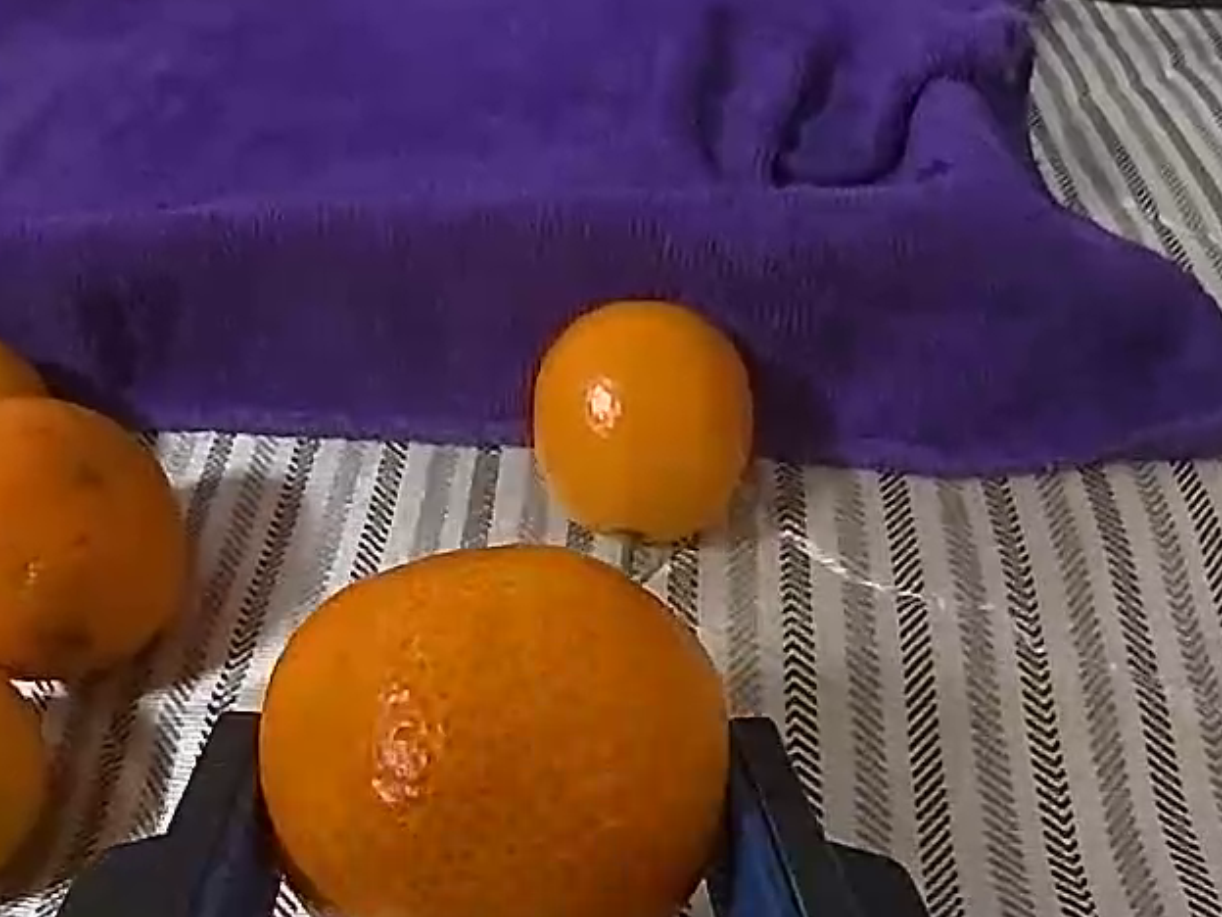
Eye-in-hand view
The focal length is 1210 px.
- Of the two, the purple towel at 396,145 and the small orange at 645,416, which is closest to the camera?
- The closer one is the small orange.
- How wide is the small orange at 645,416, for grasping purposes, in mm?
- I'd estimate 31 mm.
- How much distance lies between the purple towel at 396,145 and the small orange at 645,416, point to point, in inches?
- 4.9 in
